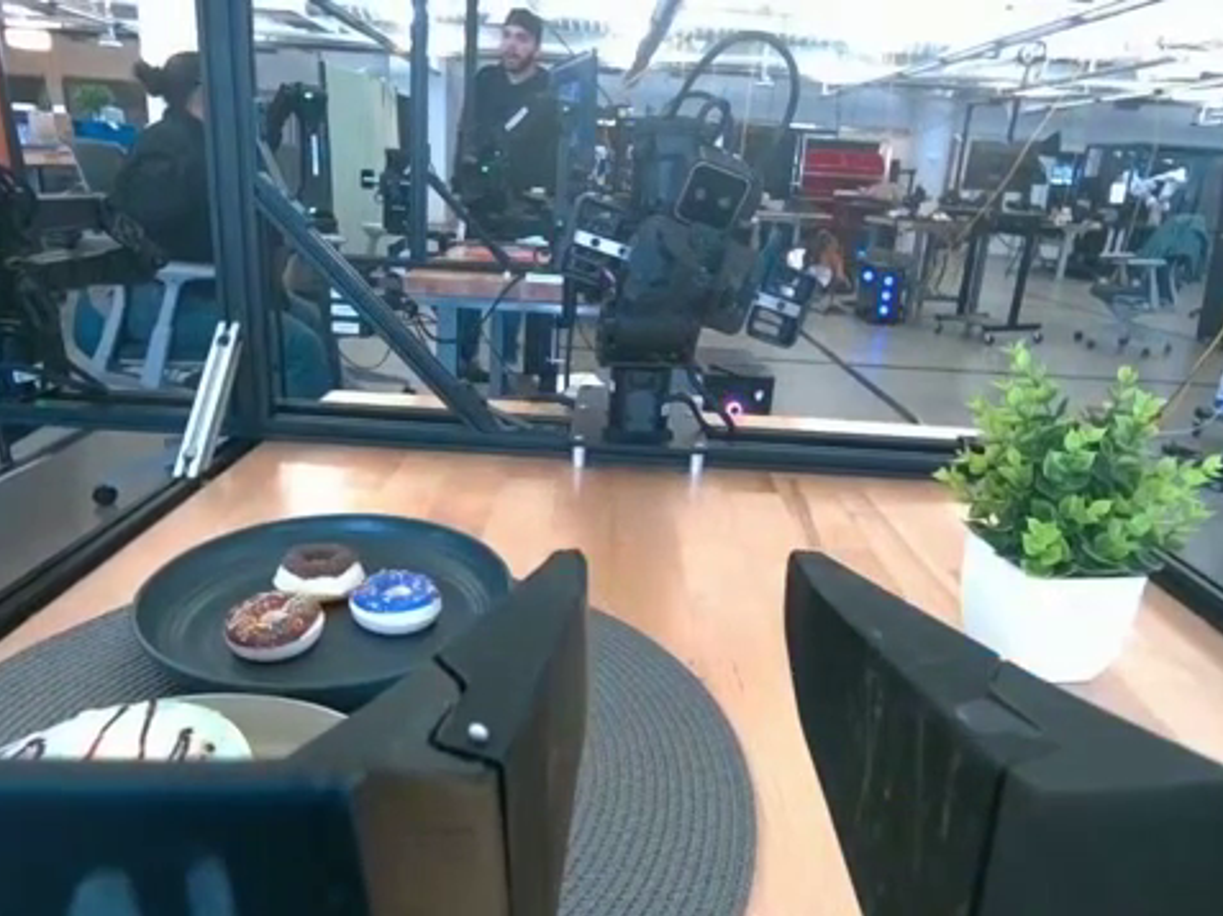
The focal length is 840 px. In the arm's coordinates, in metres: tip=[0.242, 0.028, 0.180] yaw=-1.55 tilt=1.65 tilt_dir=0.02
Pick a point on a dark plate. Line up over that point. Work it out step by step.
Dark plate: at (221, 573)
Going straight down, the gripper lands: below the picture
Gap right in the picture ≈ -0.218 m
Gap up in the picture ≈ 0.350 m
Picture right, in the arm's axes = (cos(yaw), sin(yaw)) = (cos(-1.55), sin(-1.55)) = (0.021, -1.000)
Picture up, in the arm's axes = (-sin(yaw), cos(yaw)) = (1.000, 0.021)
Move = gap right × picture right + gap up × picture up = -0.218 × (0.021, -1.000) + 0.350 × (1.000, 0.021) = (0.345, 0.225) m
New position = tip + move = (0.242, 0.028) + (0.345, 0.225) = (0.587, 0.253) m
Length of the move = √(0.345² + 0.225²) = 0.412 m
Already lined up (within 0.02 m)? 0.412 ≥ 0.02, so no
